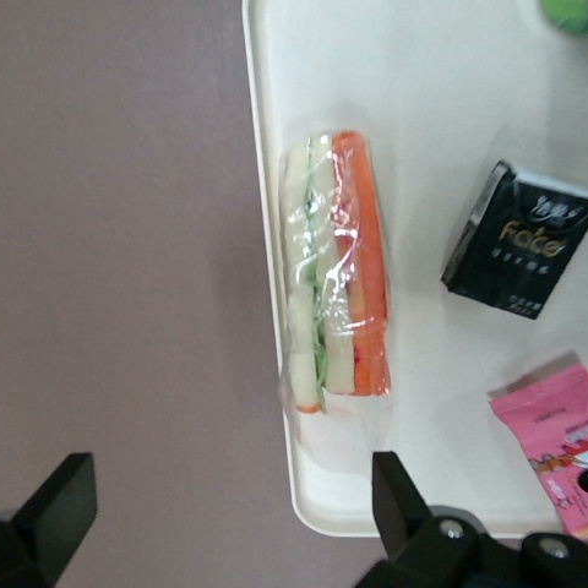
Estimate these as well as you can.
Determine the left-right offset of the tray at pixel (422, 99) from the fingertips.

Looks like 9.1 centimetres right.

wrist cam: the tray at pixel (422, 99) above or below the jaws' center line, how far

Jog 14.3 centimetres up.

